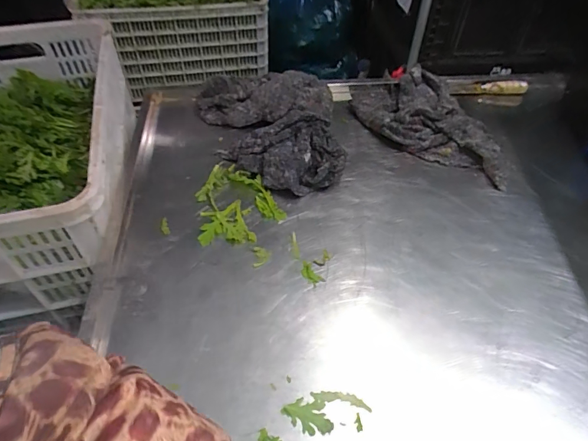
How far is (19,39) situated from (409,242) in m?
0.968

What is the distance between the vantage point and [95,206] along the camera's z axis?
575 mm

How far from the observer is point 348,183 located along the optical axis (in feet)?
2.257

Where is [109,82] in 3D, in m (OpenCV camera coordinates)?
(-0.372, -0.279, 0.845)

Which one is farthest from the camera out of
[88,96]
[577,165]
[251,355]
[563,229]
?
[88,96]

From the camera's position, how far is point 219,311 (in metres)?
0.540

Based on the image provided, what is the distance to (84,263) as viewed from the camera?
2.071 feet

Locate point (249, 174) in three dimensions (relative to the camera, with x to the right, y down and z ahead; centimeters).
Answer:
(-7.3, -7.5, 69.1)

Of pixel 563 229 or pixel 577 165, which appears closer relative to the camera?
pixel 563 229

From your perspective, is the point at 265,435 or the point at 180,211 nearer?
the point at 265,435

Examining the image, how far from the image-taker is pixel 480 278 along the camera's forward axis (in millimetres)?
572

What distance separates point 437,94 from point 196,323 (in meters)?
0.621

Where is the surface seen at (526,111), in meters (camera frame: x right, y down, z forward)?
(0.466, -0.218, 0.839)

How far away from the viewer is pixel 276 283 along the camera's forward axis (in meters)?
0.568

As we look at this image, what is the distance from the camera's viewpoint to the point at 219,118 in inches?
31.79

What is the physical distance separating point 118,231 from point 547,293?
617mm

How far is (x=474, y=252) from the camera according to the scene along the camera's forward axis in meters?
0.601

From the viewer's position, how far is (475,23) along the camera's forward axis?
31.22 inches

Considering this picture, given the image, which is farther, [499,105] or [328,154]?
[499,105]

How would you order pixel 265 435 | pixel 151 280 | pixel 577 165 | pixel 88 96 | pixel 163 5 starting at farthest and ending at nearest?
pixel 163 5 > pixel 88 96 > pixel 577 165 > pixel 151 280 > pixel 265 435

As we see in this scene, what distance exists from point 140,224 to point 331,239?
28.8 centimetres

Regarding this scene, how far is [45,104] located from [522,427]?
101.3 centimetres

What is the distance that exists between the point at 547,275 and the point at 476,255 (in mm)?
92
